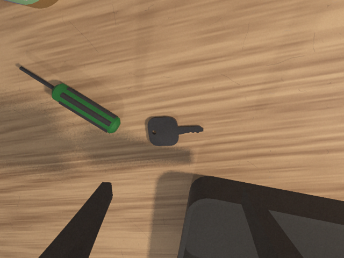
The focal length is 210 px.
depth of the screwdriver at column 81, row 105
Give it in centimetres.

17.2 cm

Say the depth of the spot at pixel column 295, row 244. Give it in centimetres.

20.2 cm

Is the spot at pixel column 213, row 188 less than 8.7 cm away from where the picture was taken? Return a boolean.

false

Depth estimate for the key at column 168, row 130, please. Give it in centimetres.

18.2 cm

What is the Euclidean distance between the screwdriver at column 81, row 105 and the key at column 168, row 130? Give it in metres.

0.076 m

